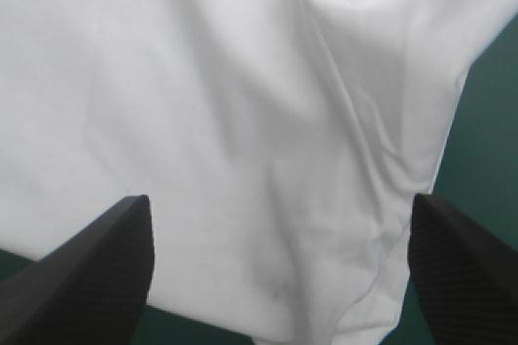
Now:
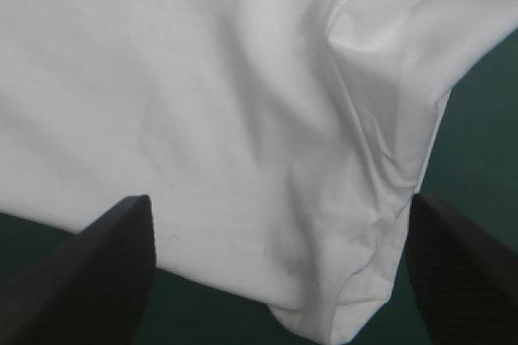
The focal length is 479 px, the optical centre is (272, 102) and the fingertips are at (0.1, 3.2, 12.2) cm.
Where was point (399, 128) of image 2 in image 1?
[407, 114]
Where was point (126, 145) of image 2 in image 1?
[68, 142]
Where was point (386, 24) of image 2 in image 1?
out of view
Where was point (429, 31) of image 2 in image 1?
out of view
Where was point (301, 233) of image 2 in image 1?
[287, 250]
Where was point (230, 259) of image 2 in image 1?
[202, 282]
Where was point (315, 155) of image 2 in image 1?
[299, 149]
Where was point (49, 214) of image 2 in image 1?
out of view
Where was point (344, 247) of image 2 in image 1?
[339, 271]
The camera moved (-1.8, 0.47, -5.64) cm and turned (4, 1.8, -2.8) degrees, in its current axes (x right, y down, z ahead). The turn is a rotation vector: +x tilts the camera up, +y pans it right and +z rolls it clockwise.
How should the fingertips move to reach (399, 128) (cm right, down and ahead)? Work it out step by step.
In image 1: (407, 114)
Lens distortion: small
Without the rotation = (407, 114) rotated by (-4, -1.8, 2.8) degrees = (390, 154)
Disparity in y = 154 - 128 = 26 px
Pixels from centre = 154 - 102 = 52 px
Depth = (focal length * move down - pixels from centre * move ahead) / disparity = (479 * 0.47 - 52 * (-5.64)) / 26 = (225.13 - (-293.28)) / 26 = 518.41 / 26 = 19.9 cm
Right of the camera = (x - centre x) * depth / focal length = (399 - 272) * 19.9 / 479 = 5.3 cm
Down from the camera = (y - centre y) * depth / focal length = (128 - 102) * 19.9 / 479 = 1.1 cm
From the fingertips = (right, down, depth) - fingertips = (5.3, 1.1, 19.9) - (0.1, 3.2, 12.2) = (5.2, -2.1, 7.7) cm
Would closing now pinch that exact spot? no
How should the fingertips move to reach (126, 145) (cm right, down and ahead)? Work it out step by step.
In image 1: (68, 142)
Lens distortion: small
Without the rotation = (68, 142) rotated by (-4, -1.8, 2.8) degrees = (46, 166)
Disparity in x = 46 - 126 = -80 px
Pixels from centre = 46 - 272 = -226 px
Depth = (focal length * move right - pixels from centre * move ahead) / disparity = (479 * (-1.8) - (-226) * (-5.64)) / (-80) = (-862.2 - 1274.64) / (-80) = -2136.84 / (-80) = 26.7 cm
Right of the camera = (x - centre x) * depth / focal length = (126 - 272) * 26.7 / 479 = -8.1 cm
Down from the camera = (y - centre y) * depth / focal length = (145 - 102) * 26.7 / 479 = 2.4 cm
From the fingertips = (right, down, depth) - fingertips = (-8.1, 2.4, 26.7) - (0.1, 3.2, 12.2) = (-8.2, -0.8, 14.5) cm
Would closing now pinch that exact spot? no
